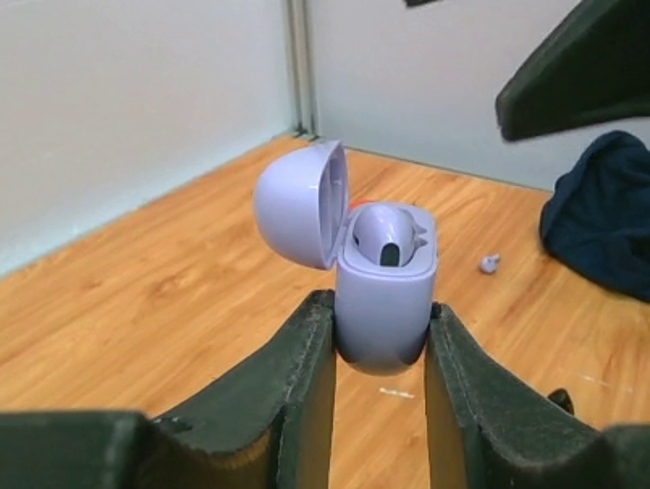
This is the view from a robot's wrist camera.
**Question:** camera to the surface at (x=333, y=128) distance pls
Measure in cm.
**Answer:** Approximately 100.1cm.

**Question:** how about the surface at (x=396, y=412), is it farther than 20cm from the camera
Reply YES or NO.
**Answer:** YES.

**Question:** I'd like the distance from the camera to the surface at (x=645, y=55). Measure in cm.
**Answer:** Approximately 12.2cm.

